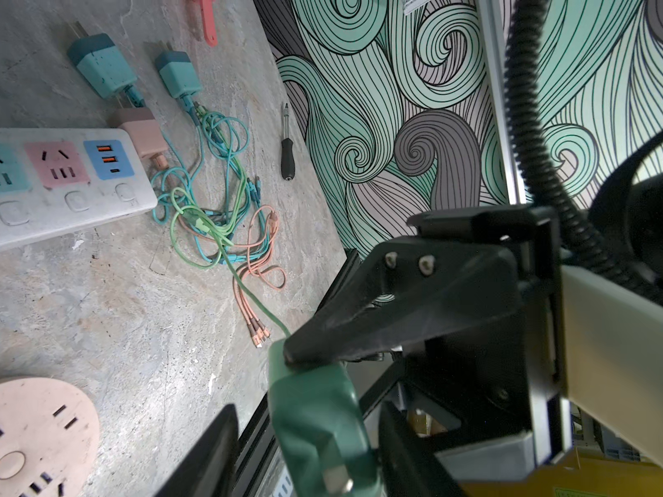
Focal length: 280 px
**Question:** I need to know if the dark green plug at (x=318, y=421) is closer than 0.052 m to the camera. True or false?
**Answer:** False

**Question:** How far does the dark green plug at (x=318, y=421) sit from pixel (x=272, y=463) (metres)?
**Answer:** 0.404

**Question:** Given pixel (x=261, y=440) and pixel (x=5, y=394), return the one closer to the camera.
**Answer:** pixel (x=5, y=394)

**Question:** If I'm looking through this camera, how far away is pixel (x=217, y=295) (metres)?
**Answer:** 0.367

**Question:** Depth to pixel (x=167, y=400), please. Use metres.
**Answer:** 0.283

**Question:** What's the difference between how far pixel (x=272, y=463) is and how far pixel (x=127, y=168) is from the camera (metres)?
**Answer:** 0.125

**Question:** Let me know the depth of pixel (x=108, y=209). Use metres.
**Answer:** 0.241

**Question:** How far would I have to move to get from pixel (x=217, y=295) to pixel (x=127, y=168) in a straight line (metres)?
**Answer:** 0.176

